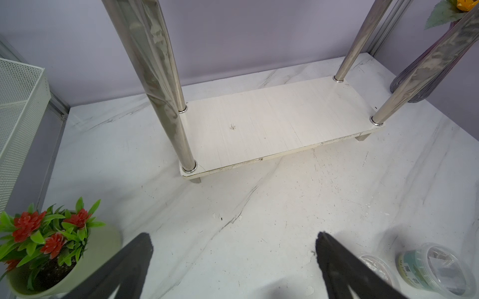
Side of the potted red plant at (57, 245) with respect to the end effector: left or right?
left
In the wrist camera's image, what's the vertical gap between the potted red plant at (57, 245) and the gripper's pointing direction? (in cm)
down 11.8 cm
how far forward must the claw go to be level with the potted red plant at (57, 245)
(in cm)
7.9 cm
